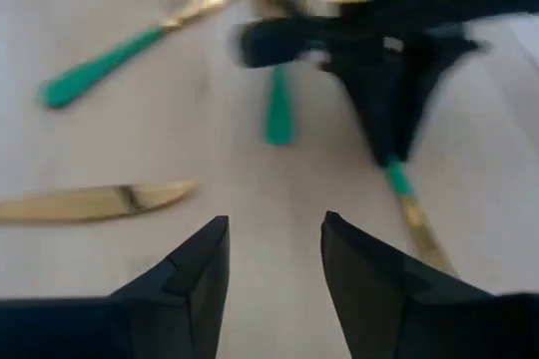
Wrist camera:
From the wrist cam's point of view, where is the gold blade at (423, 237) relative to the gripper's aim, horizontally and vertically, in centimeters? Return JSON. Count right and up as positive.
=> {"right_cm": 9.5, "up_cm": -4.5}
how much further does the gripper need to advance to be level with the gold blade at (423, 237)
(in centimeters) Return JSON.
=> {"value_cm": 7.4}
